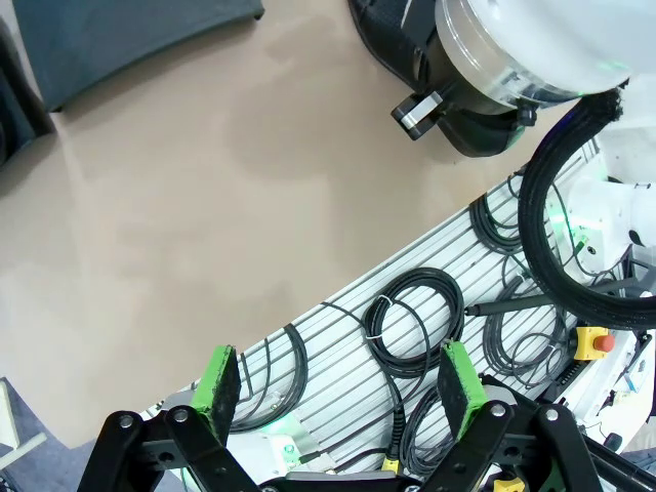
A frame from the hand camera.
Query: If I'm looking through this camera, how far away is the point at 355,41? Report lengths in cm. Roughly is fine.
Result: 36 centimeters
Query: What's the spatial distance between the point at 550,370 and the point at 355,41? Report lengths in cm. Roughly is fine.
Result: 77 centimeters
Query: I'm trying to figure out if the point at 111,79 or the point at 550,370 is closer to the camera. Which?
Result: The point at 111,79
Query: Determine the distance from the point at 73,400 to the point at 323,89. Report lengths in cm. Roughly is fine.
Result: 45 centimeters
Query: Kindly provide the distance between the point at 448,186 and the point at 500,79. Report lengths in cm. Roughly is fine.
Result: 29 centimeters
Query: Distance of the point at 323,89 from the lens? Report lengths in cm. Roughly is fine.
Result: 36 centimeters
Query: The point at 500,79 or the point at 73,400, farther from camera?
Result: The point at 73,400
Query: Depth estimate for the point at 448,186, please. Report lengths in cm. Roughly is fine.
Result: 41 centimeters
